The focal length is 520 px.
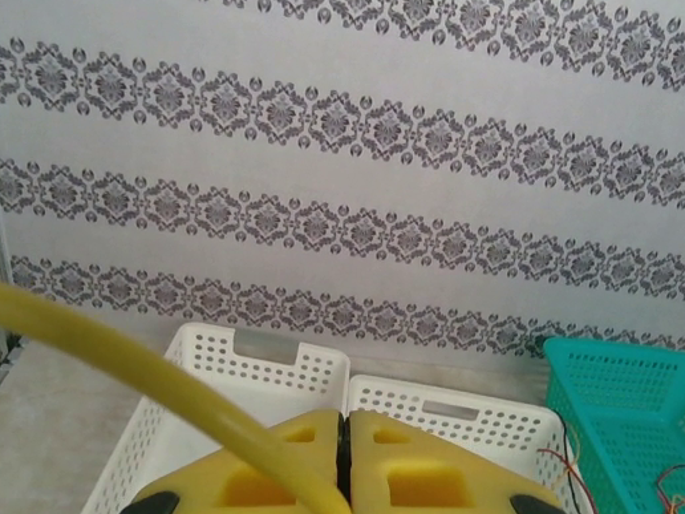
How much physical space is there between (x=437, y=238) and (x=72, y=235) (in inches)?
17.85

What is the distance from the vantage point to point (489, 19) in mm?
525

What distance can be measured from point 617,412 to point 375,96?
56.8 centimetres

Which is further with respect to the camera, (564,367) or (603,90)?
(564,367)

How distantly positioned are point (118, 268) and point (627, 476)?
700 millimetres

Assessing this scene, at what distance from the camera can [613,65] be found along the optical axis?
55.4cm

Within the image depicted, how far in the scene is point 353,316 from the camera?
28.53 inches

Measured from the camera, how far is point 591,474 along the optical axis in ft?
1.861

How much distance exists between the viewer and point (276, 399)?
2.165ft

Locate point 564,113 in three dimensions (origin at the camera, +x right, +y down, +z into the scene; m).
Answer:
(0.250, -0.161, 0.582)

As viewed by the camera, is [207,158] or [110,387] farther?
[110,387]

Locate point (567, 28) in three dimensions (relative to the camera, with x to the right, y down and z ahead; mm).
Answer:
(232, -236, 532)

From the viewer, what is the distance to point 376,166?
607mm

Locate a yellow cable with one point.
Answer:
(125, 355)

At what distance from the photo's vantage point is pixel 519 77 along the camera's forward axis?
0.558m

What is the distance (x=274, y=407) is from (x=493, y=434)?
0.270m

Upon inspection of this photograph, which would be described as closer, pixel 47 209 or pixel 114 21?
pixel 114 21

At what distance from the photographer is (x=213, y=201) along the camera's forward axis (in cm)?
62.1
